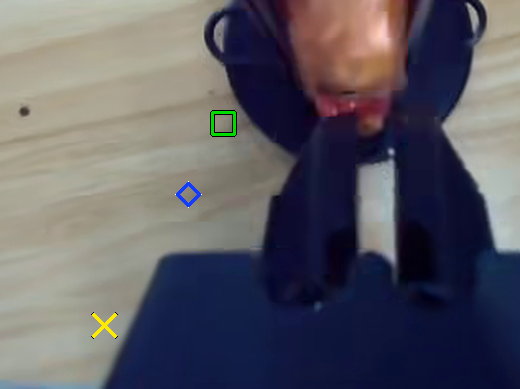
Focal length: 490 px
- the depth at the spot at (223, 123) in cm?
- about 23 centimeters
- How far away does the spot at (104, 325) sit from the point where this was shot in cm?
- about 24 centimeters
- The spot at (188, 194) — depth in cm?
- about 23 centimeters
